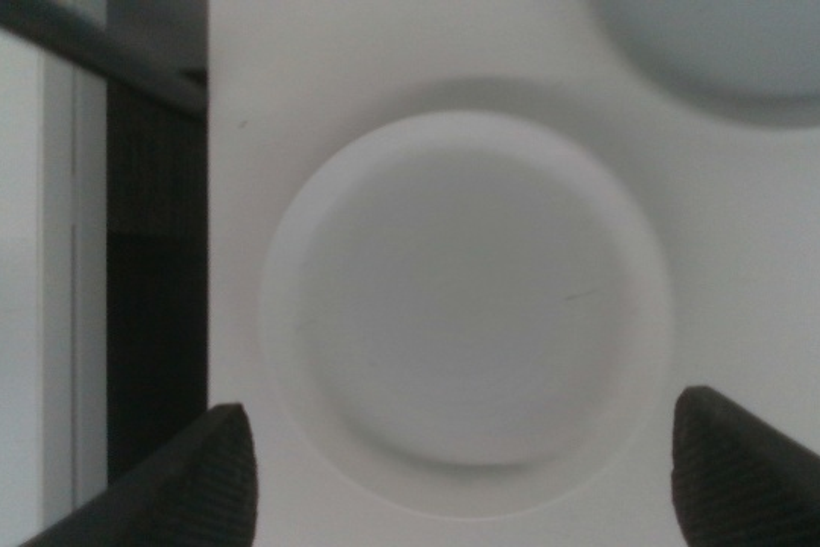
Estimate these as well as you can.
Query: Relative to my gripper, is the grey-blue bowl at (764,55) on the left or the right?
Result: Right
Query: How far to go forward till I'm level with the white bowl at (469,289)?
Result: 20.7 cm
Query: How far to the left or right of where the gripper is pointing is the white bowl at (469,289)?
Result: Right: 0.8 cm
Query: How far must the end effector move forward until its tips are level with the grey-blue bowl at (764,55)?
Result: 23.7 cm
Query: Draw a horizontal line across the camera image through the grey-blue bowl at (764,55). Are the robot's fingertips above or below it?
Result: Below
